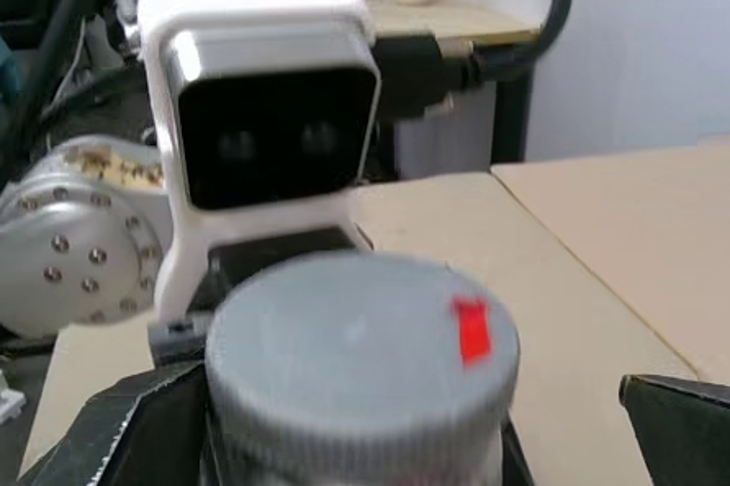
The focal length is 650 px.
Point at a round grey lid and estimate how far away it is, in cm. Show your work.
Position in the image: (359, 365)
Edges: (207, 365), (516, 365)
Span in pixels = 516 − 207 = 309 px
True span ≈ 4.3 cm
Depth = focal length × true span / span in pixels = 650 × 4.3 / 309 = 9.0 cm
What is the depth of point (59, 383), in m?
0.381
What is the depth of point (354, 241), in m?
0.165
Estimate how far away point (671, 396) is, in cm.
8.8
